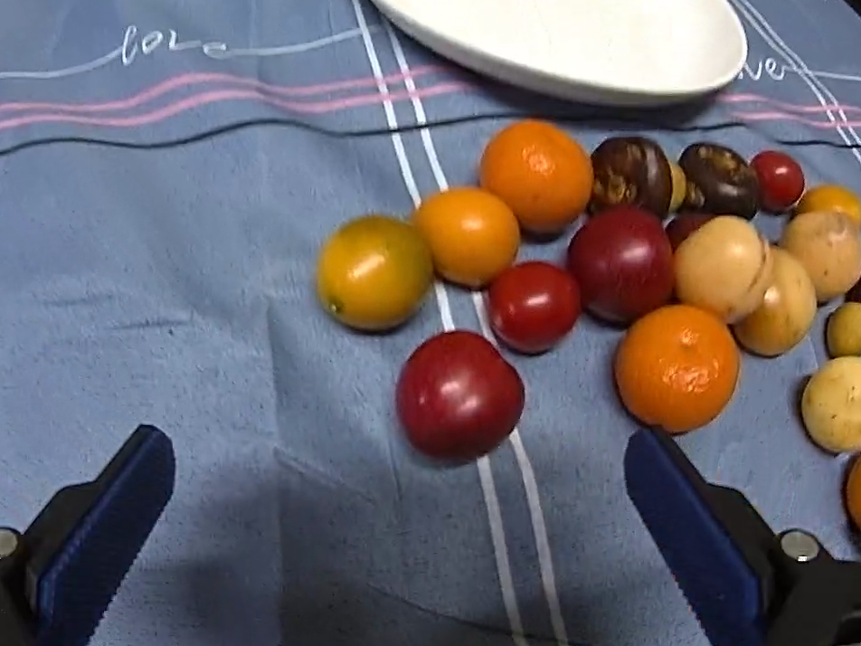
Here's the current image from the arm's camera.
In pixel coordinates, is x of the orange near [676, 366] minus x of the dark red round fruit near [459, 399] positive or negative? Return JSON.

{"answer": "positive"}

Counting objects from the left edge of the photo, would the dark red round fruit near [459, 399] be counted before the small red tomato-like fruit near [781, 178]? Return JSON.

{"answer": "yes"}

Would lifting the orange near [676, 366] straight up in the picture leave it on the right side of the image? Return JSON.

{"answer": "yes"}

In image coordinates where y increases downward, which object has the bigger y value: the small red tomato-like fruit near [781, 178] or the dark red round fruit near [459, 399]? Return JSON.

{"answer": "the dark red round fruit"}

